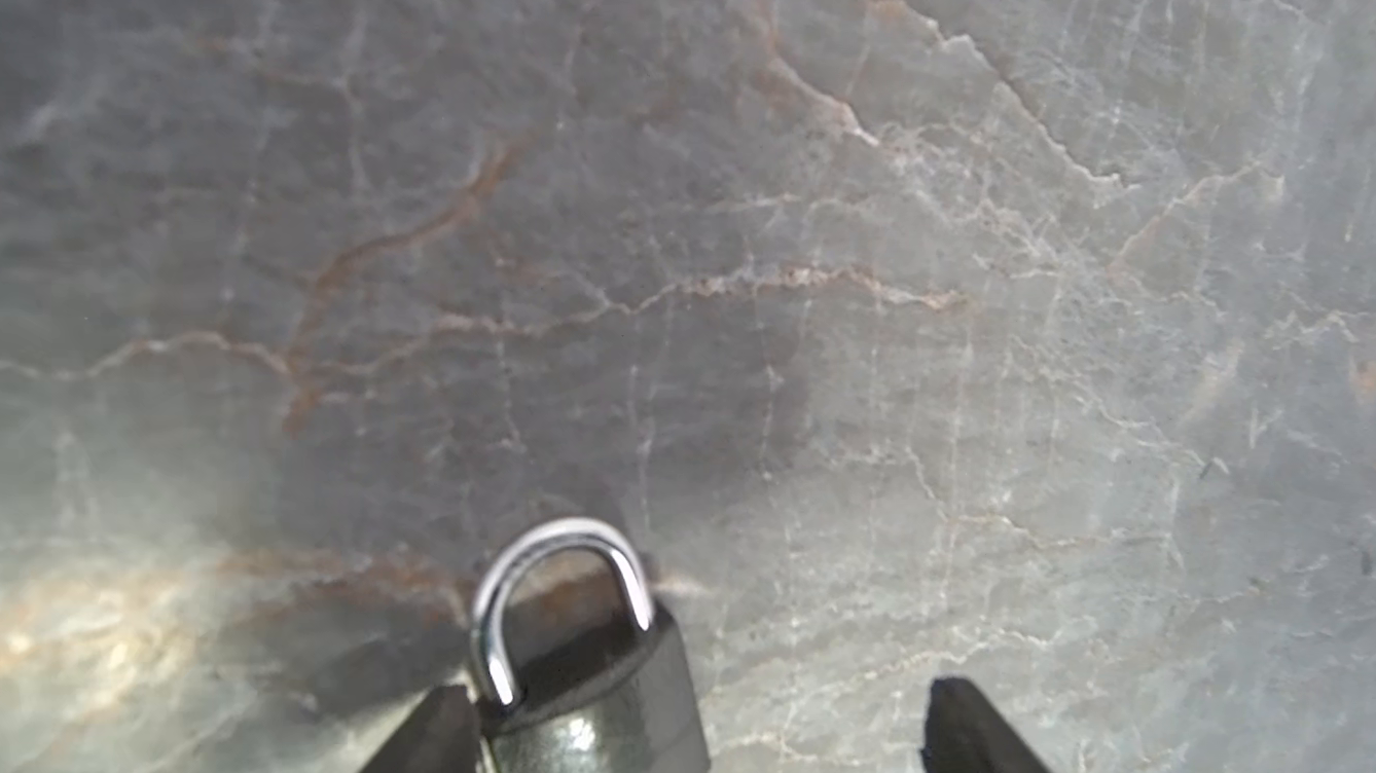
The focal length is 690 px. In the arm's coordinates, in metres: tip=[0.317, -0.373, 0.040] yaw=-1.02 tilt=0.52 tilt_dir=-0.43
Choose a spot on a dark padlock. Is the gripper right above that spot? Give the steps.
Dark padlock: pixel (590, 729)
Spot straight below the gripper: (632, 652)
Gap right in the image: about -0.009 m
Gap up in the image: about -0.006 m
Image right, in the arm's axes = (cos(yaw), sin(yaw)) = (cos(-1.02), sin(-1.02)) = (0.523, -0.852)
Image up, in the arm's axes = (-sin(yaw), cos(yaw)) = (0.852, 0.523)
Move = gap right * image right + gap up * image up = -0.009 * (0.523, -0.852) + (-0.006) * (0.852, 0.523) = (-0.010, 0.005) m
Target = tip + move = (0.317, -0.373) + (-0.010, 0.005) = (0.307, -0.368) m
Distance to move = sqrt((-0.010)^2 + 0.005^2) = 0.011 m
Lined up (within 0.02 m)? 0.011 < 0.02, so yes
